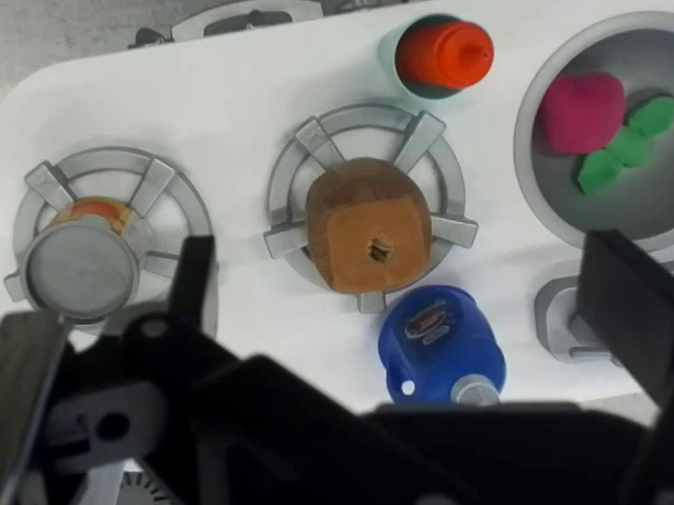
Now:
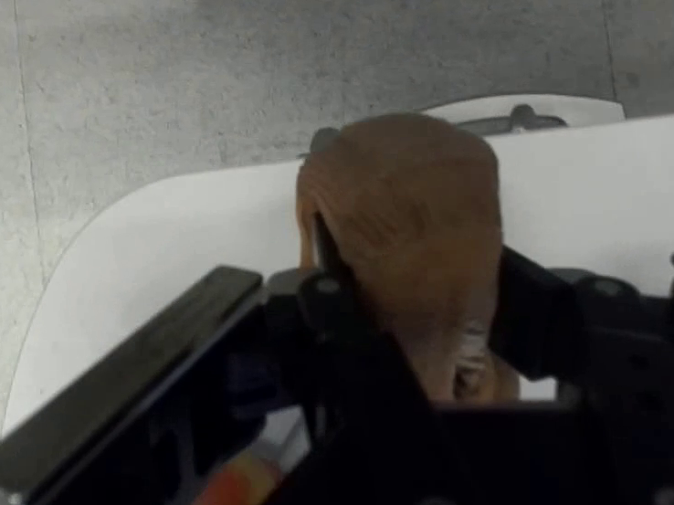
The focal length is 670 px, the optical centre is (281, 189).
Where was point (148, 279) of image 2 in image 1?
[49, 119]
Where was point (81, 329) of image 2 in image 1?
[12, 151]
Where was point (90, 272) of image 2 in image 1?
[13, 118]
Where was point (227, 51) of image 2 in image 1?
out of view
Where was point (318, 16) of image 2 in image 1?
out of view
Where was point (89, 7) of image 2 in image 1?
out of view
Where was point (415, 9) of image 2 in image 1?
out of view
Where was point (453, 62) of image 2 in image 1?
out of view
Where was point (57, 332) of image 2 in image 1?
out of view
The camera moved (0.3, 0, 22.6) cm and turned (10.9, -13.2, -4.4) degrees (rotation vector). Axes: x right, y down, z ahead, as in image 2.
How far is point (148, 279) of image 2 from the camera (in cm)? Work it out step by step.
Match in image 1: (49, 119)
Lens distortion: small
Corrected for the turn = (49, 119) rotated by (-10.9, 13.2, 4.4) degrees = (213, 237)
Shift in x = 213 - 148 = 65 px
Pixels from centre = 213 - 281 = -68 px
Depth = (focal length × move right - pixels from centre × move ahead) / shift = (670 × 0.3 - (-68) × 22.6) / 65 = (201 - (-1536.8)) / 65 = 1737.8 / 65 = 26.7 cm
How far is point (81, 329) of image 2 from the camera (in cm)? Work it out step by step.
Match in image 1: (12, 151)
Lens distortion: small
Corrected for the turn = (12, 151) rotated by (-10.9, 13.2, 4.4) degrees = (177, 264)
Shift in x = 177 - 81 = 96 px
Pixels from centre = 177 - 281 = -104 px
Depth = (focal length × move right - pixels from centre × move ahead) / shift = (670 × 0.3 - (-104) × 22.6) / 96 = (201 - (-2350.4)) / 96 = 2551.4 / 96 = 26.6 cm
